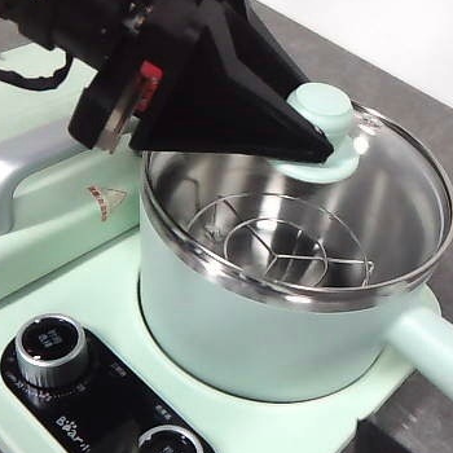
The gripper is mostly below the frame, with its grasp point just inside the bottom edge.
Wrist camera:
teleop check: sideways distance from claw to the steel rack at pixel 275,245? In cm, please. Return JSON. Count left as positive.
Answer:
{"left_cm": -1.7}
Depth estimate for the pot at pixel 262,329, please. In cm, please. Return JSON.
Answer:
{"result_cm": 26.1}
